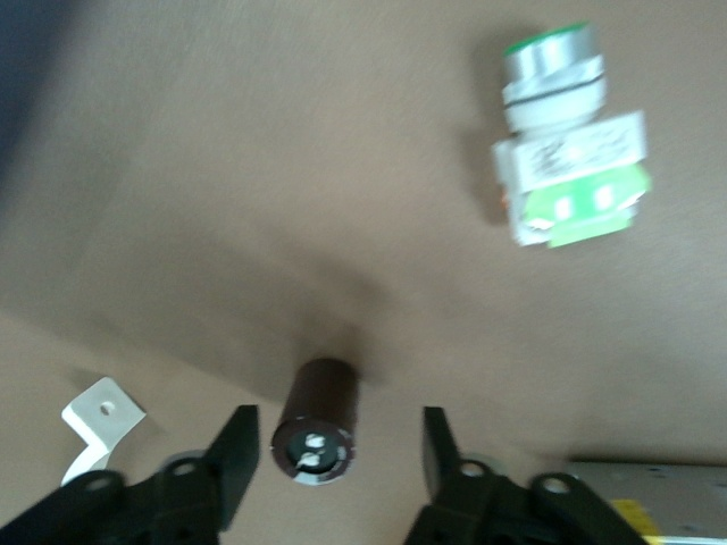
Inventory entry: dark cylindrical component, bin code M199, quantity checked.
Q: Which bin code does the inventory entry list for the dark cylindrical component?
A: M199
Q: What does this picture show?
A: A black two-fingered gripper is above a tan surface holding a dark cylinder, a bent metal bracket, a white and green part with a silver top, and a grey plate with a bit of yellow at its edge.
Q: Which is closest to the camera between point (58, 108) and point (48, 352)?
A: Point (58, 108).
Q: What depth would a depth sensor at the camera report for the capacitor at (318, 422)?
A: 152 mm.
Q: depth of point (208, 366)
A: 192 mm.
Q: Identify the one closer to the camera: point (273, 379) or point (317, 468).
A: Point (317, 468).
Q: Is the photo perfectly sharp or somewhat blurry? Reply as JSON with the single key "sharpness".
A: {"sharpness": "somewhat blurry"}
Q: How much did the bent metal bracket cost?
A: Can't tell from the photo.
